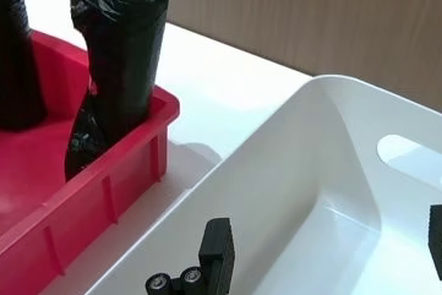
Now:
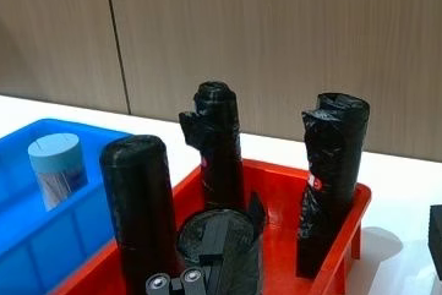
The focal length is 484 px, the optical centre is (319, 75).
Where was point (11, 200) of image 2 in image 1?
out of view
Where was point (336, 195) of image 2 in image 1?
[118, 104]
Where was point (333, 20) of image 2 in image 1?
out of view
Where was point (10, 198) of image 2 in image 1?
out of view
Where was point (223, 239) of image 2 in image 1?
on the gripper
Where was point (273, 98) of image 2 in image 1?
out of view
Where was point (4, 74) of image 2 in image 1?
out of view
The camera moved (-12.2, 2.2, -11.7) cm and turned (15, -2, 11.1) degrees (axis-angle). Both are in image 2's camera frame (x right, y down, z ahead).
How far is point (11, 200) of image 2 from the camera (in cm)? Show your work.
In image 1: out of view, so can't triangulate
Estimated depth ≈ 54.3 cm
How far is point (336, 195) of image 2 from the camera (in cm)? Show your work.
In image 1: (118, 104)
Lens distortion: small
Without the rotation = (118, 104) rotated by (-15, 2, -11.1) degrees = (148, 274)
Parallax in x = 148 - 336 = -188 px
Pixels from centre = 148 - 319 = -171 px
Depth = (focal length · move right - pixels from centre · move ahead) / parallax = (484 · (-12.2) - (-171) · (-11.7)) / (-188) = (-5904.8 - 2000.7) / (-188) = -7905.5 / (-188) = 42.1 cm
